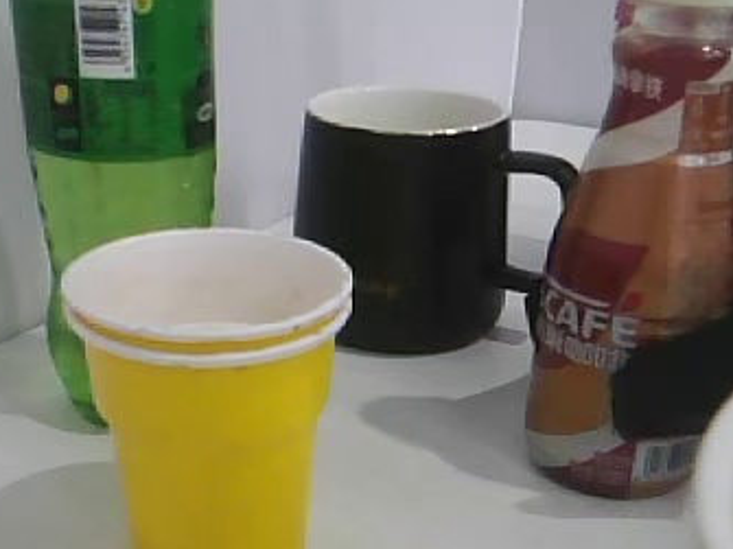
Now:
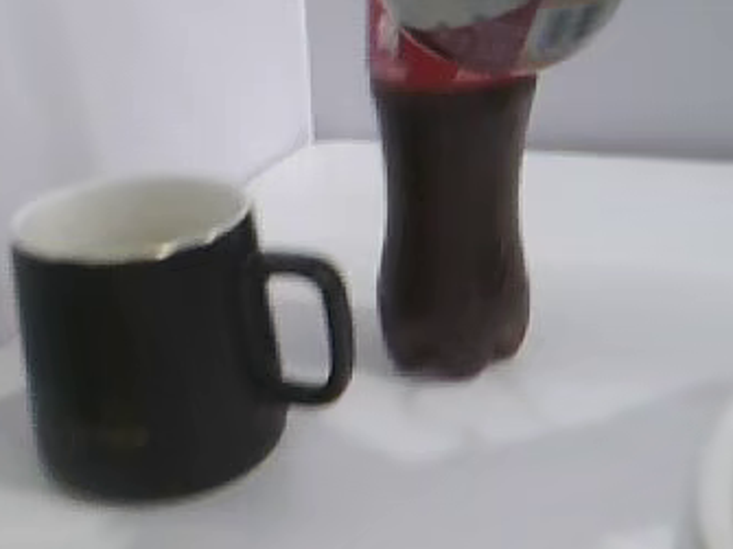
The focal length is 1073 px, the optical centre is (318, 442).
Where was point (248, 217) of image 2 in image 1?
[506, 120]
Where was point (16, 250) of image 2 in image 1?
[311, 118]
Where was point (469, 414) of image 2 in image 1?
hidden
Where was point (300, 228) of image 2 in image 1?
hidden
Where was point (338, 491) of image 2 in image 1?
hidden
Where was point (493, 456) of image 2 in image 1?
hidden
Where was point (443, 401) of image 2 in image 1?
hidden
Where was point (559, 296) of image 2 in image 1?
out of view
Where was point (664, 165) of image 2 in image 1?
out of view
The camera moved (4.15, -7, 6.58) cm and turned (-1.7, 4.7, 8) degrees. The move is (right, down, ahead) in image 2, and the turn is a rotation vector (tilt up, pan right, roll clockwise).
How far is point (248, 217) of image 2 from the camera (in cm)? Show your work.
In image 1: (506, 120)
Lens distortion: small
Corrected for the turn = (506, 120) rotated by (1.7, -4.7, -8) degrees = (369, 71)
Parallax in y = 71 - 217 = -146 px
Pixels from centre = 71 - 442 = -371 px
Depth = (focal length * move down - pixels from centre * move ahead) / parallax = (1073 * (-7) - (-371) * 6.58) / (-146) = (-7511 - (-2441.18)) / (-146) = -5069.82 / (-146) = 34.7 cm
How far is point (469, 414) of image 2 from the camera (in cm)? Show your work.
In image 1: hidden, so can't triangulate
Estimated depth: about 40.1 cm
